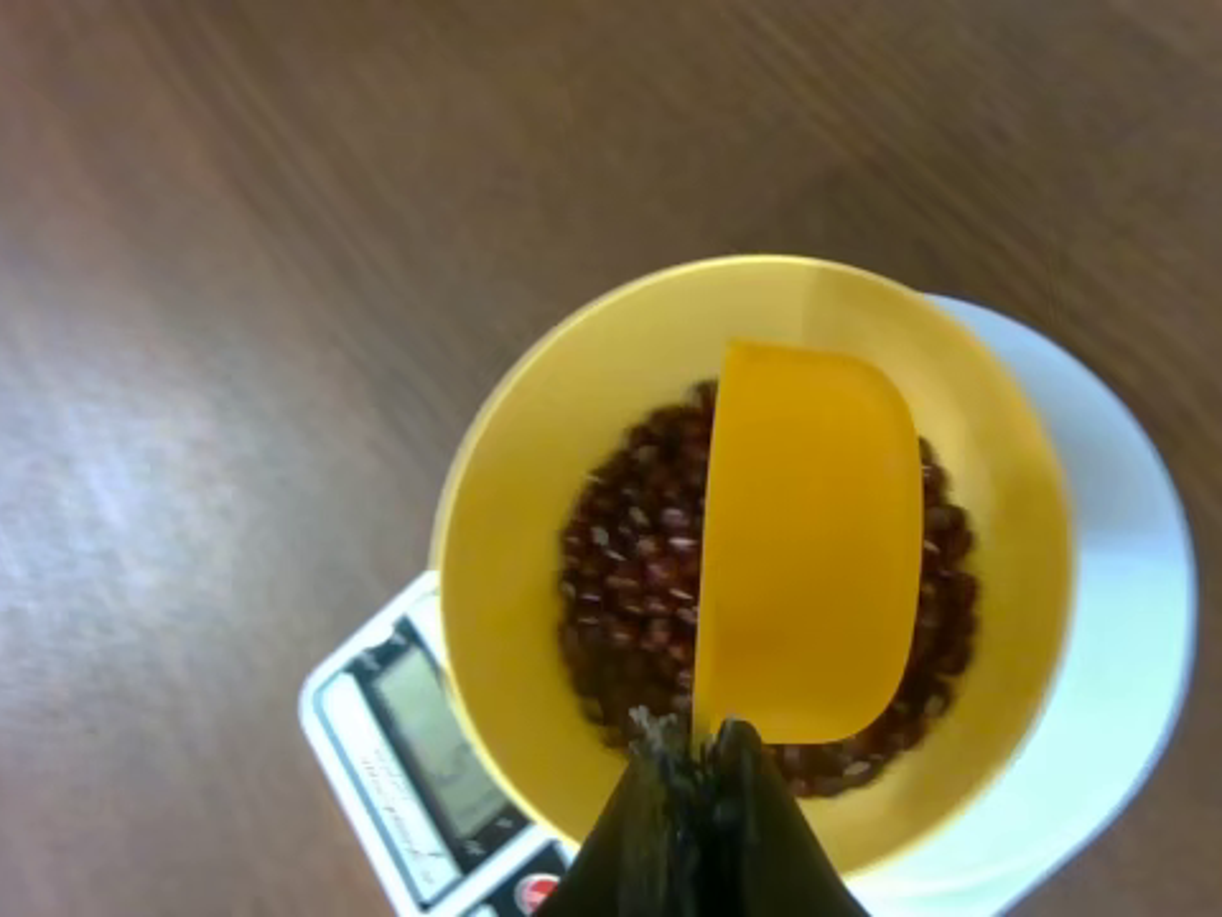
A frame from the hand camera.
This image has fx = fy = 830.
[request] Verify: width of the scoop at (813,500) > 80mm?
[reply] no
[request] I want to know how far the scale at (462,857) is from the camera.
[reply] 209mm
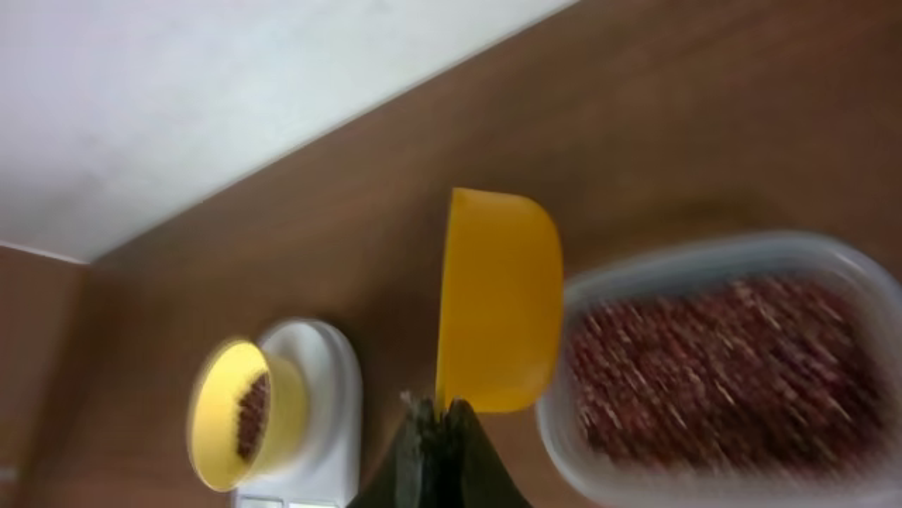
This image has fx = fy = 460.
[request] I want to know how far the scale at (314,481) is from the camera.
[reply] 388mm
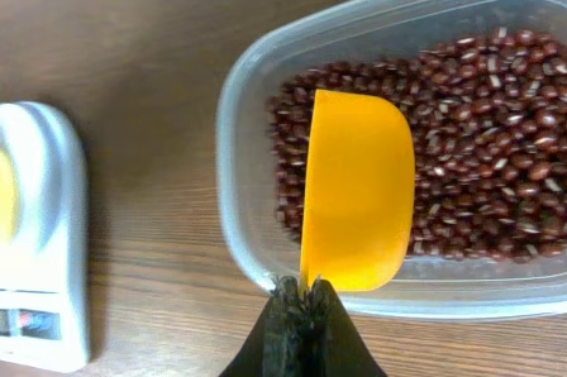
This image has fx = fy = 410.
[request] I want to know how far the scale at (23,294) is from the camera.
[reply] 335mm
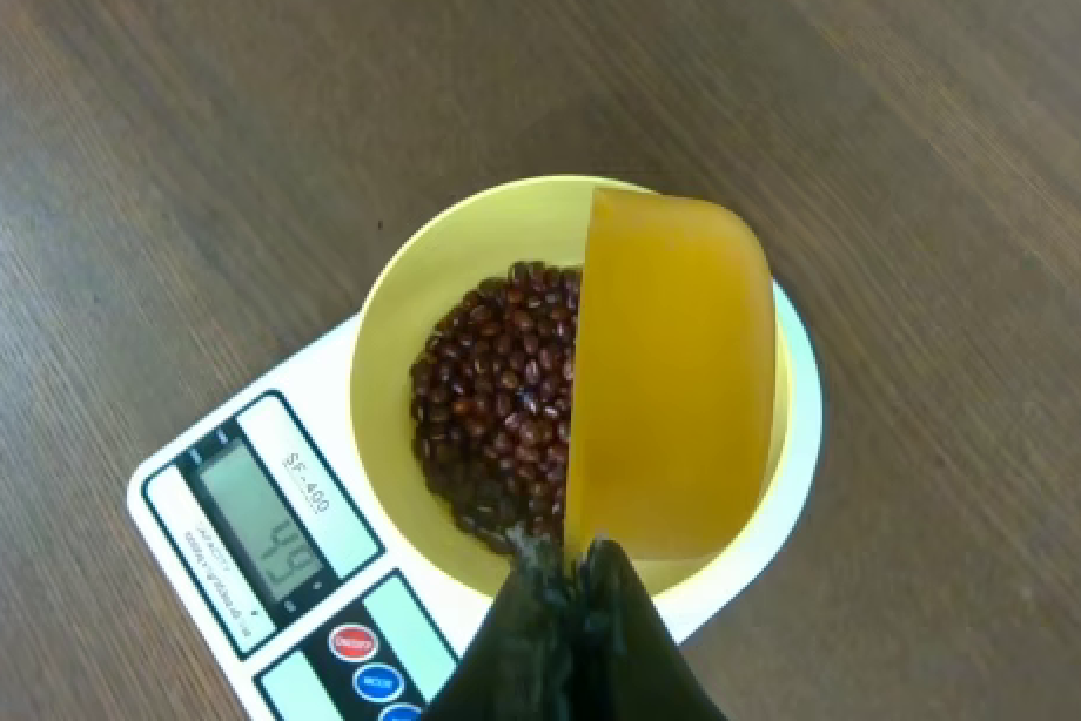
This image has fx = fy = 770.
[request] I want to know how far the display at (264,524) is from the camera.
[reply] 247mm
